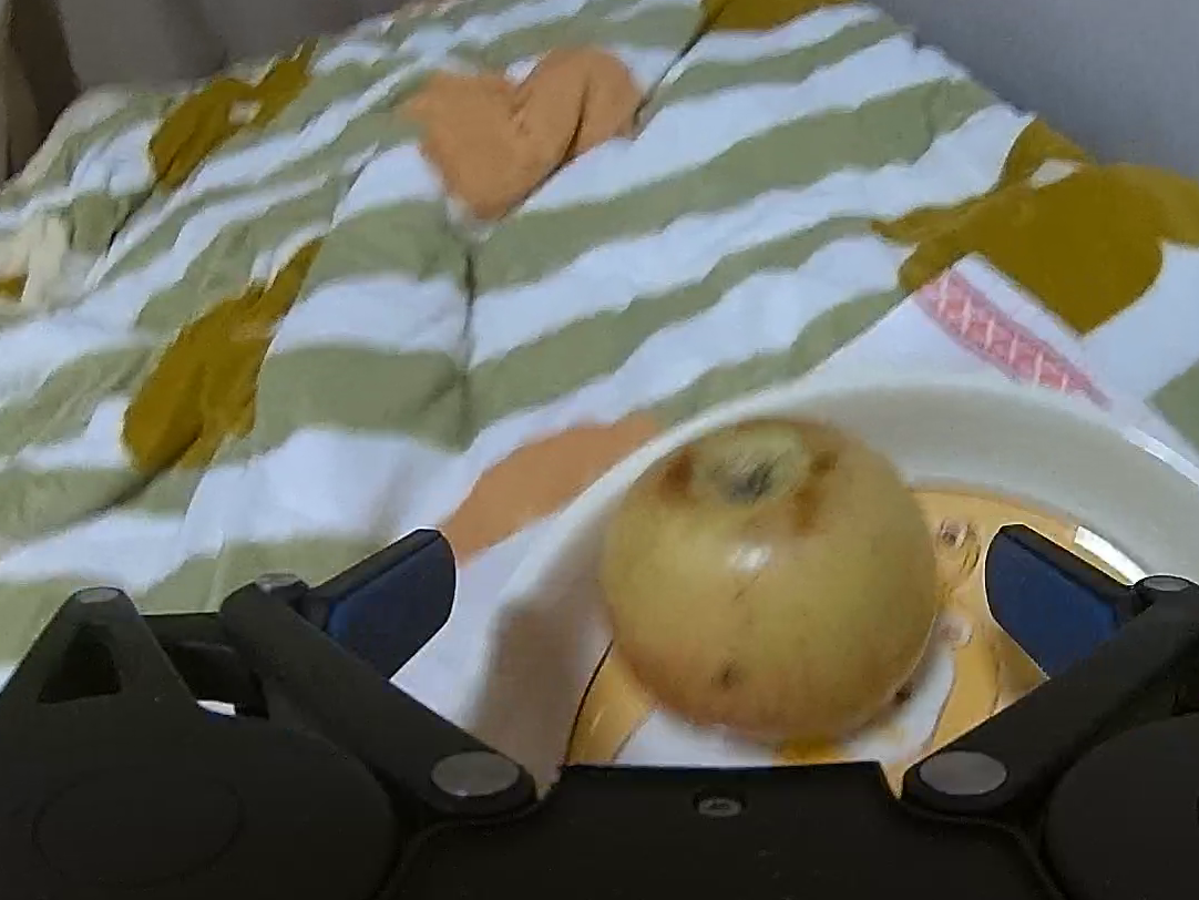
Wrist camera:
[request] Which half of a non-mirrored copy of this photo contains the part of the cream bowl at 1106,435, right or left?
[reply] Right.
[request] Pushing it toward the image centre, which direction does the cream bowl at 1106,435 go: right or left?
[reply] Left.
